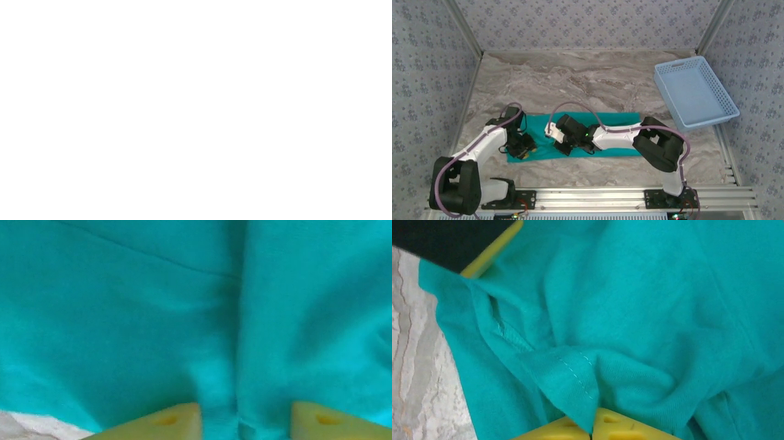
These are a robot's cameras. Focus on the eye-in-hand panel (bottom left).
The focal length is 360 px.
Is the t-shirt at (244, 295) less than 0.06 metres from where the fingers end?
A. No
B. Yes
B
